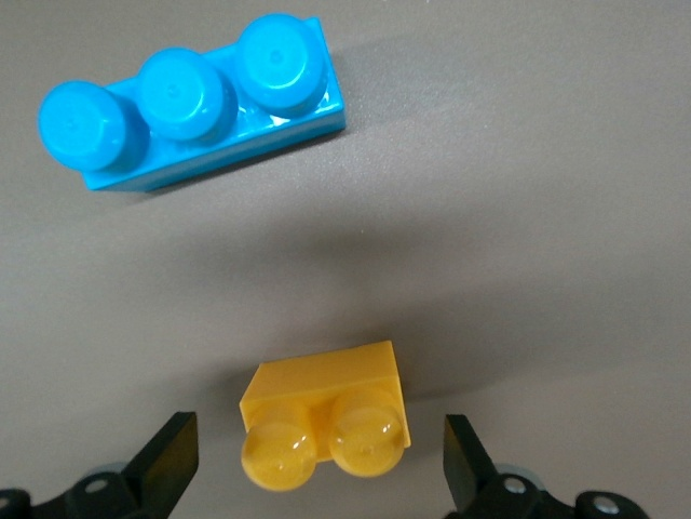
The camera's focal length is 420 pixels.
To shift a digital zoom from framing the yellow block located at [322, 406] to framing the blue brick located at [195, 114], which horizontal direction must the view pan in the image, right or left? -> left
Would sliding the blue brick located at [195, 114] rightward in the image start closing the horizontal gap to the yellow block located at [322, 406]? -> yes
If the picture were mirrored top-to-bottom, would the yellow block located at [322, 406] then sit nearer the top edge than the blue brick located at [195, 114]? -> yes
